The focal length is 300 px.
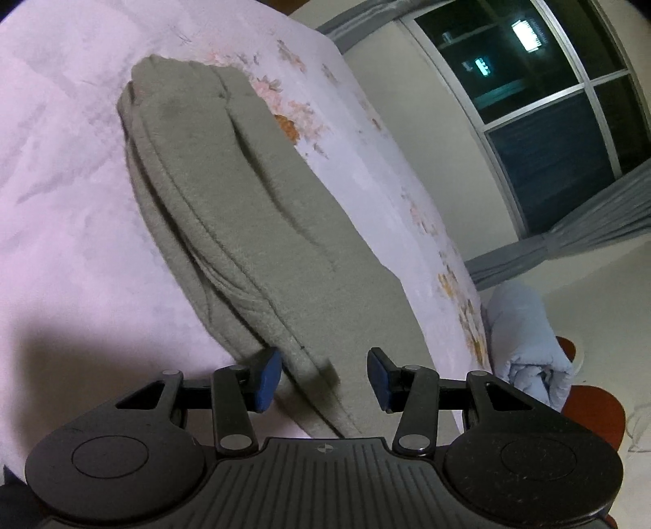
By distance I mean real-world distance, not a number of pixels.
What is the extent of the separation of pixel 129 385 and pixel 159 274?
62 millimetres

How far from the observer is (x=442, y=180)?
5.554 ft

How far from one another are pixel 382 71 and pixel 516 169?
1.035 meters

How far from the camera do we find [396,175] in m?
0.800

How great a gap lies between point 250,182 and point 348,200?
238mm

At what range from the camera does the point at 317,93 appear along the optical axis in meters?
0.550

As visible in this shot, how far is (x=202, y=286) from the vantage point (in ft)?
0.535

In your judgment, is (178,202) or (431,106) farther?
(431,106)

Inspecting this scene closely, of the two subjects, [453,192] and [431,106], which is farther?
[453,192]

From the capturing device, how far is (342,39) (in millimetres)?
1249

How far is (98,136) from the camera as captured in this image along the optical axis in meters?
0.134

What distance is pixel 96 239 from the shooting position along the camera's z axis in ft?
0.394

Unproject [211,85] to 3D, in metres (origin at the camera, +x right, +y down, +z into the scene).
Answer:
(-0.091, -0.156, 0.191)

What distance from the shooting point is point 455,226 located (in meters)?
1.829

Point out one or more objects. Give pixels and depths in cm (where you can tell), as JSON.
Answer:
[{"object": "pale pink bedsheet", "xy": [69, 195]}, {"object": "light blue rolled quilt", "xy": [525, 337], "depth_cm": 99.9}, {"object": "wooden seat", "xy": [594, 411]}]

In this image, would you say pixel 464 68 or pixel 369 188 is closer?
pixel 369 188

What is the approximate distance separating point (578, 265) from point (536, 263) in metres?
0.427

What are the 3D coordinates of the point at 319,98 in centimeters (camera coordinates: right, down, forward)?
(-1.3, -37.8, 54.3)
